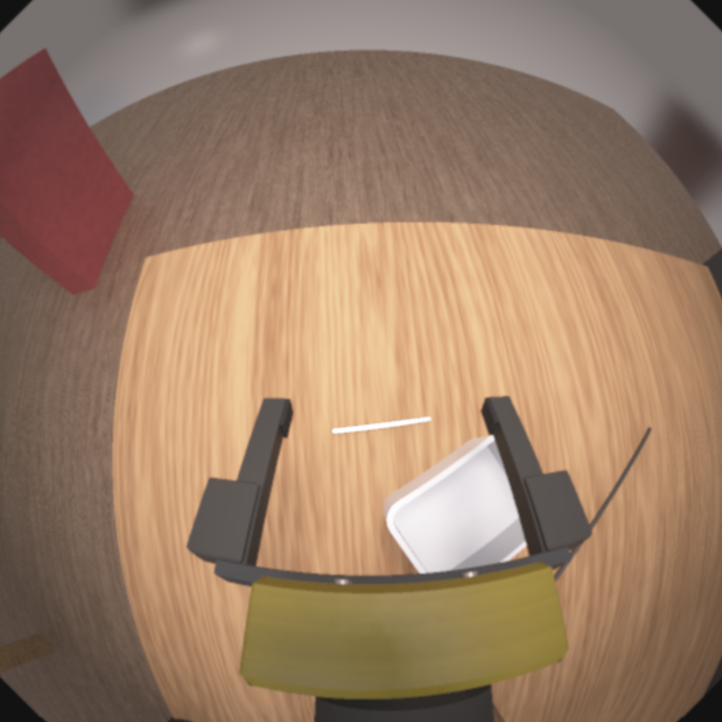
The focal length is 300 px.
Relative to the camera, the point at x=201, y=386 sits at a depth of 222mm.
By my estimate, the point at x=98, y=163 is 997mm from the camera.
The direct distance between the tray at pixel x=457, y=512 and the point at x=152, y=206 works out to 2068mm.
